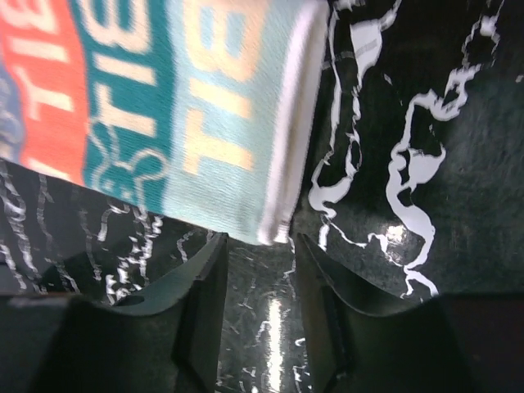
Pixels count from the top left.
Would the gripper have to move left or right to meet the towel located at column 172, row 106? Tell me briefly. Answer: Confirmed: left.
In the approach direction, what's the distance between the fingertips and the towel? Tell me briefly. Answer: Roughly 6.4 cm.
